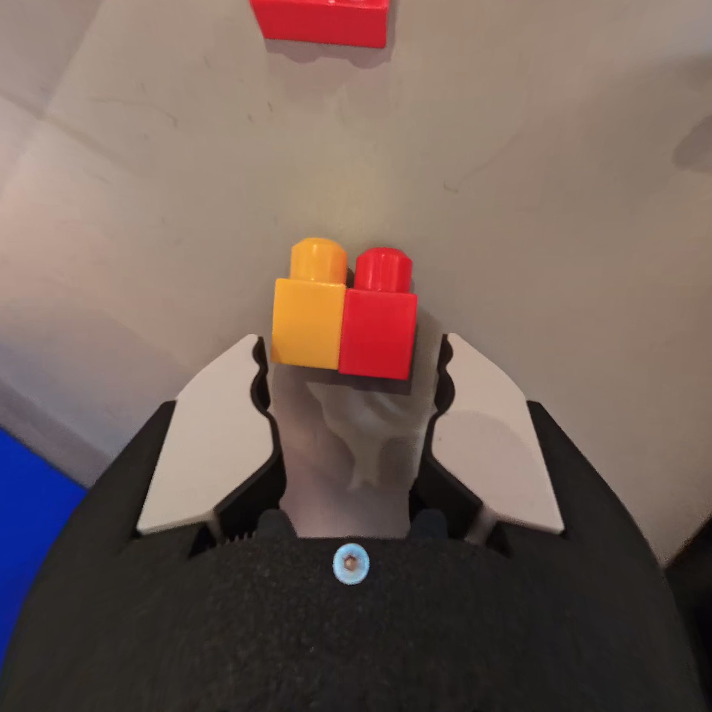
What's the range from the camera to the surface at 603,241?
Close to 15.0 centimeters.
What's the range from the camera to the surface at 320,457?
Close to 16.9 centimeters.
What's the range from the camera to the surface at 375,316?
Close to 12.8 centimeters.
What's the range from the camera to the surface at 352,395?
Close to 16.5 centimeters.
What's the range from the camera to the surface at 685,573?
Close to 16.6 centimeters.
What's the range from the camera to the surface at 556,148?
Close to 14.8 centimeters.
